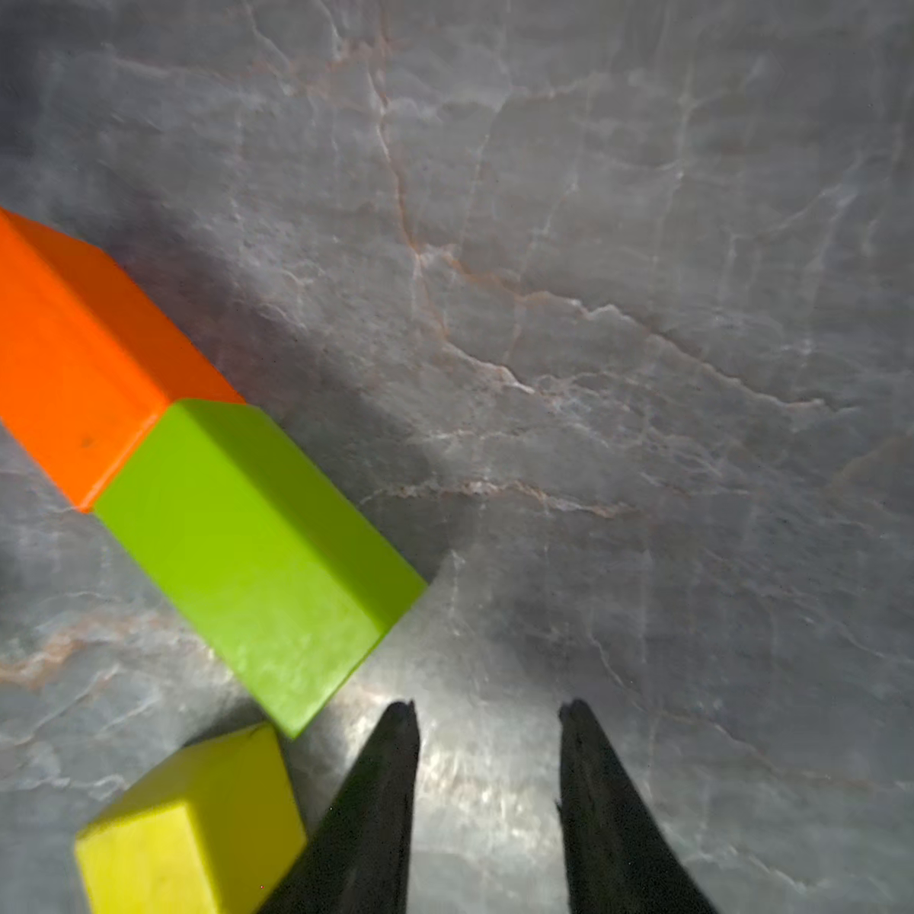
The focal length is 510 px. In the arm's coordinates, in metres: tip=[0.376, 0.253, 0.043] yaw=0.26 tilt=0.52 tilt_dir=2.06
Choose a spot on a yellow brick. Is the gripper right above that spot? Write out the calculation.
Yellow brick: at (196, 845)
Where the gripper would land: (496, 679)
Gap right in the image ≈ -0.055 m
Gap up in the image ≈ -0.021 m
Image right, in the arm's axes = (cos(yaw), sin(yaw)) = (cos(0.26), sin(0.26)) = (0.966, 0.257)
Image up, in the arm's axes = (-sin(yaw), cos(yaw)) = (-0.257, 0.966)
Move = gap right × image right + gap up × image up = -0.055 × (0.966, 0.257) + (-0.021) × (-0.257, 0.966) = (-0.048, -0.034) m
Target = tip + move = (0.376, 0.253) + (-0.048, -0.034) = (0.328, 0.219) m
Length of the move = √((-0.048)² + (-0.034)²) = 0.059 m
Lined up (within 0.02 m)? 0.059 ≥ 0.02, so no
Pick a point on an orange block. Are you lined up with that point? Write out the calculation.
Orange block: at (48, 328)
Where the gripper would land: (496, 679)
Gap right in the image ≈ -0.088 m
Gap up in the image ≈ 0.073 m
Image right, in the arm's axes = (cos(yaw), sin(yaw)) = (cos(0.26), sin(0.26)) = (0.966, 0.257)
Image up, in the arm's axes = (-sin(yaw), cos(yaw)) = (-0.257, 0.966)
Move = gap right × image right + gap up × image up = -0.088 × (0.966, 0.257) + 0.073 × (-0.257, 0.966) = (-0.104, 0.048) m
Target = tip + move = (0.376, 0.253) + (-0.104, 0.048) = (0.272, 0.301) m
Length of the move = √((-0.104)² + 0.048²) = 0.115 m
Lined up (within 0.02 m)? 0.115 ≥ 0.02, so no
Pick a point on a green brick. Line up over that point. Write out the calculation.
Green brick: at (236, 525)
Where the gripper would land: (496, 679)
Gap right in the image ≈ -0.047 m
Gap up in the image ≈ 0.036 m
Image right, in the arm's axes = (cos(yaw), sin(yaw)) = (cos(0.26), sin(0.26)) = (0.966, 0.257)
Image up, in the arm's axes = (-sin(yaw), cos(yaw)) = (-0.257, 0.966)
Move = gap right × image right + gap up × image up = -0.047 × (0.966, 0.257) + 0.036 × (-0.257, 0.966) = (-0.055, 0.023) m
Target = tip + move = (0.376, 0.253) + (-0.055, 0.023) = (0.321, 0.276) m
Length of the move = √((-0.055)² + 0.023²) = 0.060 m
Lined up already (within 0.02 m)? 0.060 ≥ 0.02, so no
